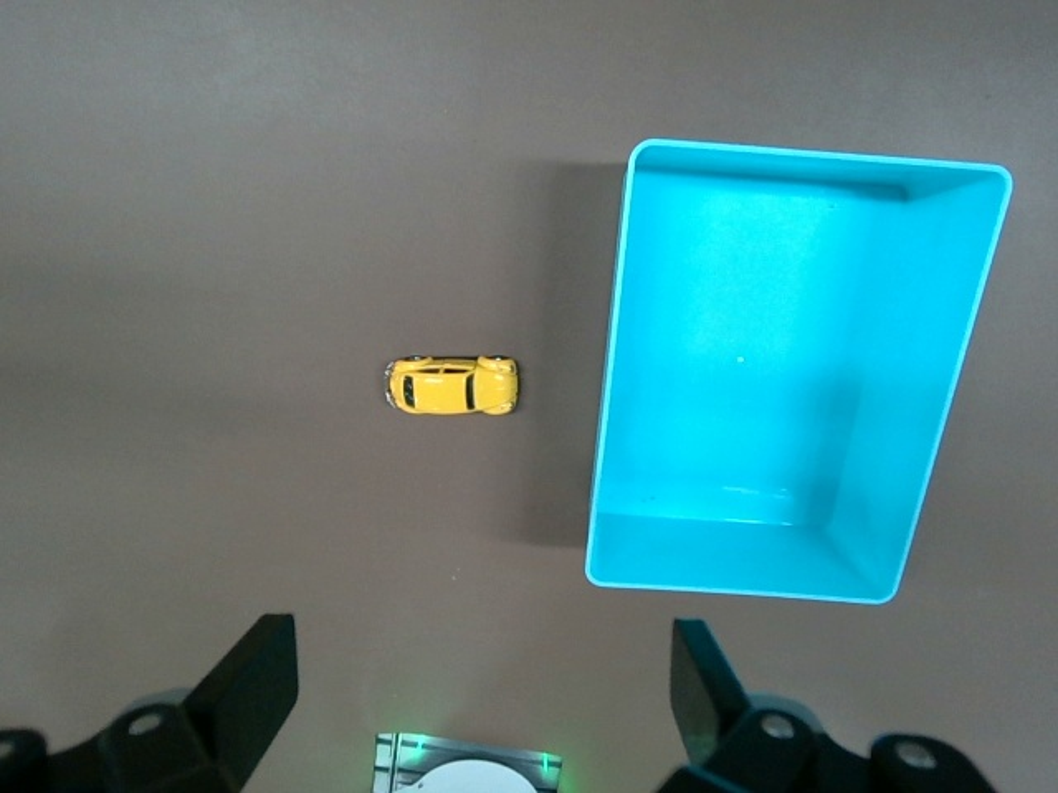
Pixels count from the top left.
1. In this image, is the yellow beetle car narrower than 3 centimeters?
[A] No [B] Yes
[A] No
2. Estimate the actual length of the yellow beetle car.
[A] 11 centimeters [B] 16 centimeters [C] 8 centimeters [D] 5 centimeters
[A] 11 centimeters
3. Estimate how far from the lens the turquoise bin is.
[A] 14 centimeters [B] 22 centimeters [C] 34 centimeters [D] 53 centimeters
[D] 53 centimeters
